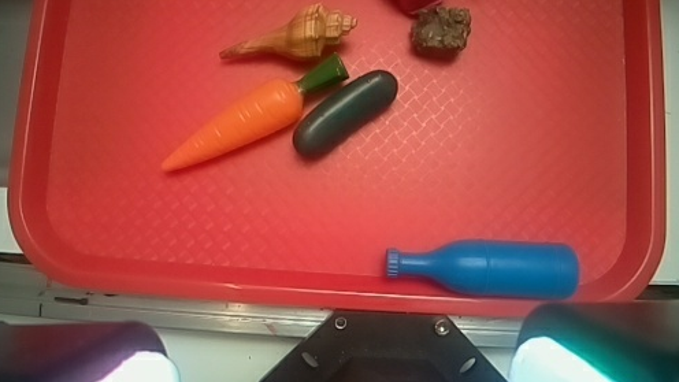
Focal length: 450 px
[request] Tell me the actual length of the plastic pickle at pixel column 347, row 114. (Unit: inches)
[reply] Around 2.9 in, longest side.
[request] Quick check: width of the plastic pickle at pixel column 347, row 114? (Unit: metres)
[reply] About 0.027 m.
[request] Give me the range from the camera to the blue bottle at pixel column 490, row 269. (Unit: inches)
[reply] Somewhere near 10.1 in.
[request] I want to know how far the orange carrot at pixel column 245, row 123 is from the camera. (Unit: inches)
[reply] About 10.5 in.
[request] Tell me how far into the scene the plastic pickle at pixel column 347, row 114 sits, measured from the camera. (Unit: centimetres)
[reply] It's 26.9 cm away.
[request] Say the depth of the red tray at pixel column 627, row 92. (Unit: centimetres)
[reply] Looks like 28.6 cm.
